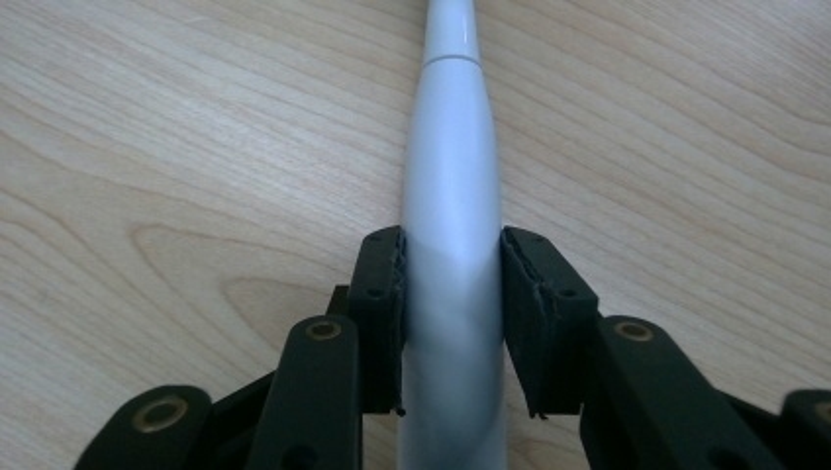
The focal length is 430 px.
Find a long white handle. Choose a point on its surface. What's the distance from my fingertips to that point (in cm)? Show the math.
Where the fingertips would meet: pixel (448, 259), depth ~ 11.2 cm
Long white handle: pixel (451, 427), depth ~ 8.4 cm
Ahead = object depth - fingertip depth = 8.4 - 11.2 = -2.8 cm
Right of the fingertips ~ -0.2 cm
Down from the fingertips ~ 3.2 cm
Straight-line distance = sqrt(ahead**2 + right**2 + down**2) = sqrt((-2.8)**2 + (-0.2)**2 + 3.2**2) = 4.3 cm
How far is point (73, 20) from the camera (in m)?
0.120
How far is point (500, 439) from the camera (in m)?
0.087
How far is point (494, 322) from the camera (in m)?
0.088
